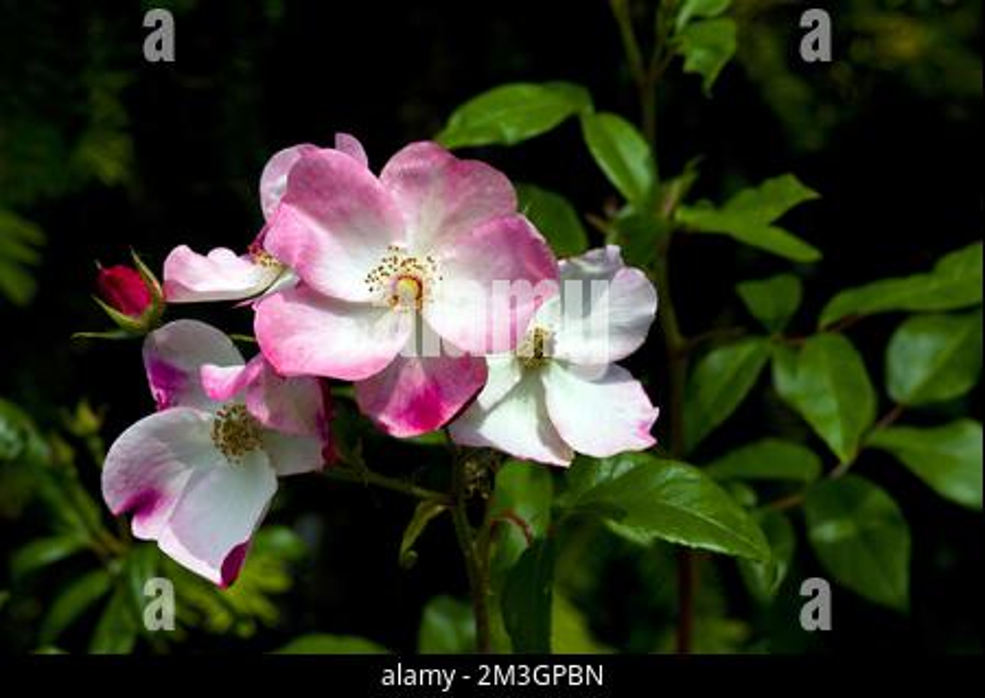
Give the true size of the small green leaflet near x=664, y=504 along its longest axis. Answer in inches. Roughly 1.7 in at its longest.
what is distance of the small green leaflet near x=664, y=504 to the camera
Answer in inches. Close to 18.8 in.
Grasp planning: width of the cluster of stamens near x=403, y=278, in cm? Just about 1.5 cm.
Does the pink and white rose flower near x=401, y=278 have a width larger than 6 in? Nope
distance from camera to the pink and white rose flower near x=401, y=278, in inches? I'd say 18.4 in.
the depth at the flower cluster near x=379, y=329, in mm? Close to 463 mm.
